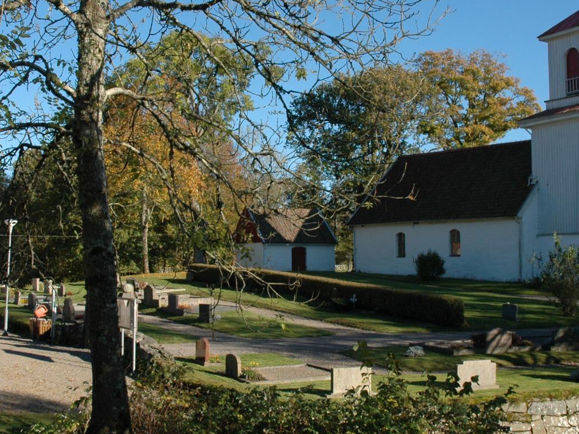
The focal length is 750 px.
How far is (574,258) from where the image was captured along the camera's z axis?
2695cm

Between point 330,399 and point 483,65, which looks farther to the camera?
point 483,65

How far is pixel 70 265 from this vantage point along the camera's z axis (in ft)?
64.7

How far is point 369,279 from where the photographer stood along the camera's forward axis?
41.2m

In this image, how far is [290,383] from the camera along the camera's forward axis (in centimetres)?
1430

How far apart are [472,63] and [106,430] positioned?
166ft

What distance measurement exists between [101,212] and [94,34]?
5.75ft

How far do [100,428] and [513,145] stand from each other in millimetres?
38644

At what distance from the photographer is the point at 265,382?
14657 millimetres

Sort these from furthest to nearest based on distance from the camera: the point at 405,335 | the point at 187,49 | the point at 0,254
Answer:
the point at 405,335, the point at 0,254, the point at 187,49

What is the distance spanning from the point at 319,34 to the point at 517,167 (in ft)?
117

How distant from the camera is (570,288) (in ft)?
87.8

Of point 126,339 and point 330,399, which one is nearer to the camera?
point 330,399

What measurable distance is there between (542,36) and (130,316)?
3103cm

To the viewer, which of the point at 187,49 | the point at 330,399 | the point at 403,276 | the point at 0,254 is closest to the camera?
the point at 187,49

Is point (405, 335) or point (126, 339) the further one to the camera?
point (405, 335)

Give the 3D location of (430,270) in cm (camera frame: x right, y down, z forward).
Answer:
(754, 289, 4126)

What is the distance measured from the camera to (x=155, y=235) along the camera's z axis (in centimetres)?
1052

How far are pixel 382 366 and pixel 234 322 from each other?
30.6ft

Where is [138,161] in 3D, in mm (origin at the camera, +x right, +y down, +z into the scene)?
(-1716, -638, 8384)

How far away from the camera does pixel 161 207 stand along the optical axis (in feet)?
29.8

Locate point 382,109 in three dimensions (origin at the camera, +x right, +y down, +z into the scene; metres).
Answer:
(0.91, -1.07, 7.51)

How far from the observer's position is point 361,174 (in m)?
7.82
